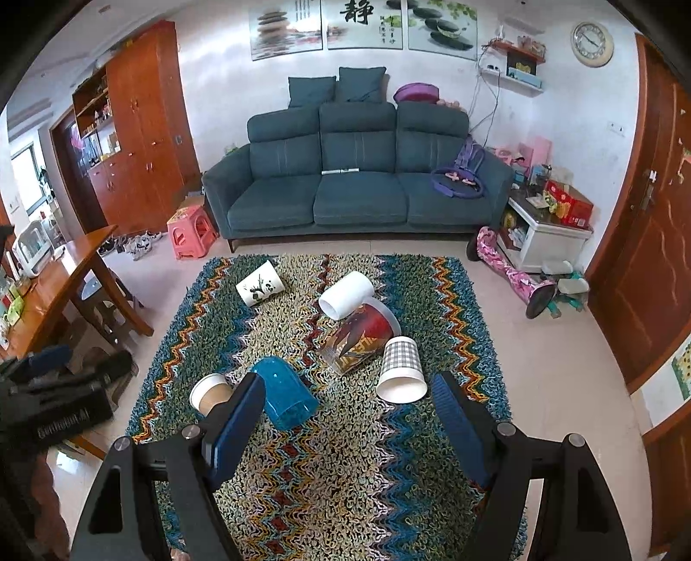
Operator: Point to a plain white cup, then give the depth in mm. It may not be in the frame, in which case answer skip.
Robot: (x=347, y=294), 468 mm
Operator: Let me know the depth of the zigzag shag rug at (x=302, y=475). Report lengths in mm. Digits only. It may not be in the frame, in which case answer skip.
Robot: 302
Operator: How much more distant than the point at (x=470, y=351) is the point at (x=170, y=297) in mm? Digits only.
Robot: 1083
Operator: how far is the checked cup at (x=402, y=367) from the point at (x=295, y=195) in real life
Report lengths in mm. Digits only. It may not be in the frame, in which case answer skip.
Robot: 1532
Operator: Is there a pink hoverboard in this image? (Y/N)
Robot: Y
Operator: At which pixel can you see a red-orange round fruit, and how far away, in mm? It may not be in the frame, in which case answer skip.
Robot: skip
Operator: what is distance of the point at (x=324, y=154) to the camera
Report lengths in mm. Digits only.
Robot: 1778
